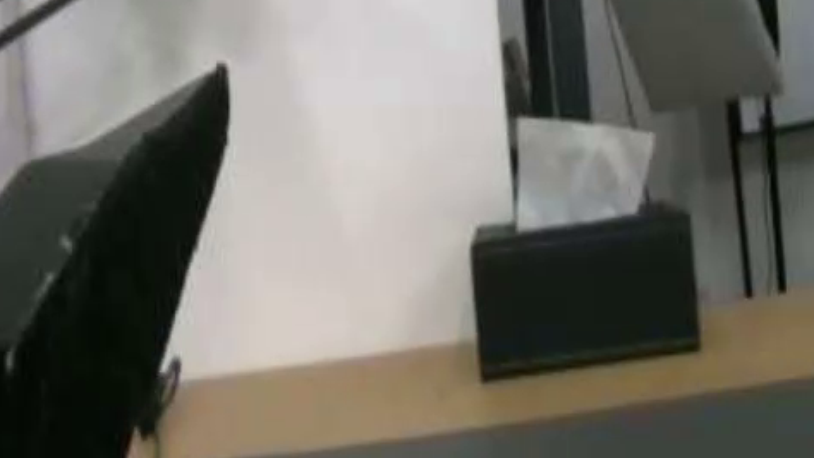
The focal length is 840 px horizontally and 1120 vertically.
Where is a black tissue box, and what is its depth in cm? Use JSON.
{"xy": [601, 292], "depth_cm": 74.0}
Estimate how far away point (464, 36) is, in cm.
91.4
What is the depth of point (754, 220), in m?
3.009
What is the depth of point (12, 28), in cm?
74.0
